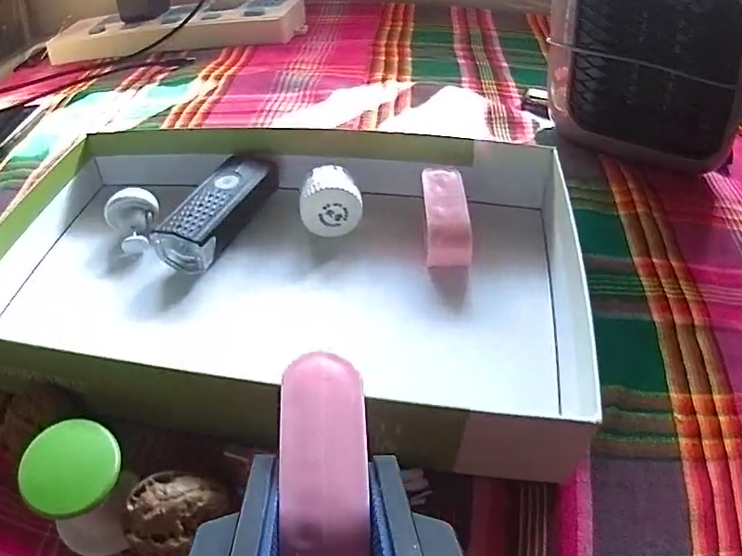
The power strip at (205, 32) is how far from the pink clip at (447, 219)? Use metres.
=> 0.341 m.
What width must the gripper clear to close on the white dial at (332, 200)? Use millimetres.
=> 27 mm.
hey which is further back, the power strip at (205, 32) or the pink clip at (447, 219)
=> The power strip.
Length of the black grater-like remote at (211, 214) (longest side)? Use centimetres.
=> 6.8 cm.
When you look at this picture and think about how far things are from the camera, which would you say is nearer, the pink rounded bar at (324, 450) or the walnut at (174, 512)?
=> The pink rounded bar.
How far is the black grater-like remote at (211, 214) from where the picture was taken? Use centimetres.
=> 23.2 cm.
